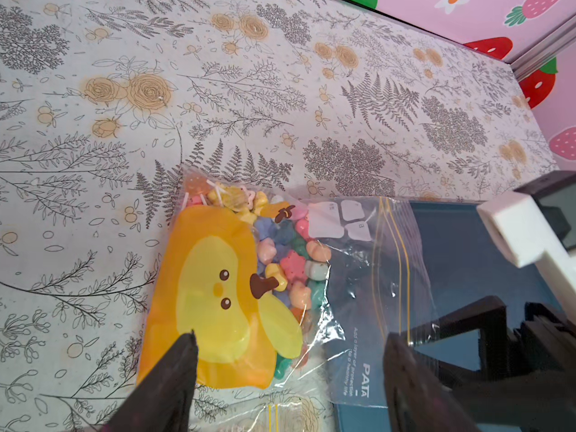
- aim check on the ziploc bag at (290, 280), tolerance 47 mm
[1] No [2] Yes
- 1
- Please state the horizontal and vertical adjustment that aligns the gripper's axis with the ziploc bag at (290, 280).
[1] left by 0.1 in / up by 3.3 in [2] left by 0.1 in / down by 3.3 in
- 2
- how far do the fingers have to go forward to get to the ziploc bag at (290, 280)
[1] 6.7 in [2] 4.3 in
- 2
